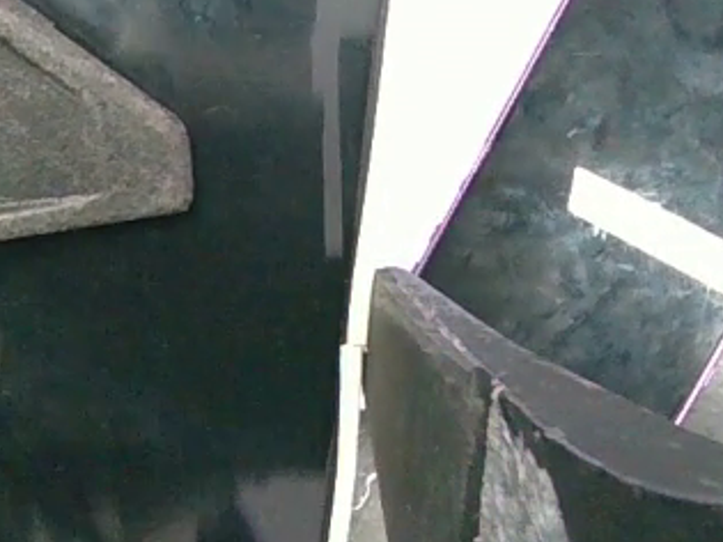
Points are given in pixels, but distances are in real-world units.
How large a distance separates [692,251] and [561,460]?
7.52 inches

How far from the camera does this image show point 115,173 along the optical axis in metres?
0.12

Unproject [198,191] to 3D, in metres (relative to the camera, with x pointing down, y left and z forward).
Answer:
(-0.011, 0.022, 0.135)

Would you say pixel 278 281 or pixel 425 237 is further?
pixel 425 237

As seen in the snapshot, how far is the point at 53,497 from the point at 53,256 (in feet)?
0.13

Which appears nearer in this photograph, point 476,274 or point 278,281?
point 278,281

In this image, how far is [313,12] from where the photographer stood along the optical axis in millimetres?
131

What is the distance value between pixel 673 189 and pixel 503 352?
0.536 feet

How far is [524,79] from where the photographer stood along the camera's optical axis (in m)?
0.27

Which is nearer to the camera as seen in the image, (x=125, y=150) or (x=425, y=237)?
(x=125, y=150)

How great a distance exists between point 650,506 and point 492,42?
22.1 centimetres

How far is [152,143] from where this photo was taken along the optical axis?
0.13 meters

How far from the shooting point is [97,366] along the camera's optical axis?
0.14 meters

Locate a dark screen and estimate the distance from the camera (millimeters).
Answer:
(244, 70), 131 millimeters

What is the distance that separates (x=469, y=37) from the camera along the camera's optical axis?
0.28 metres

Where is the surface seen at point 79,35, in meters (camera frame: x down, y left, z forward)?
(-0.031, 0.037, 0.125)

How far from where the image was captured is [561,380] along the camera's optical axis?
10.7 cm

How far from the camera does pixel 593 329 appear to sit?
0.27 meters
